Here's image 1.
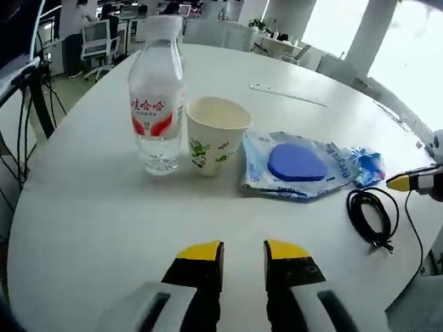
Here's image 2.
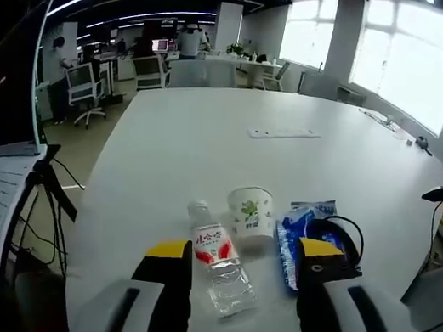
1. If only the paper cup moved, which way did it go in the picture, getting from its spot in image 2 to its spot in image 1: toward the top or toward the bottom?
toward the top
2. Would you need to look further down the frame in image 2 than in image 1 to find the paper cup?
yes
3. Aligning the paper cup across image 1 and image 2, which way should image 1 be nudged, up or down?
down
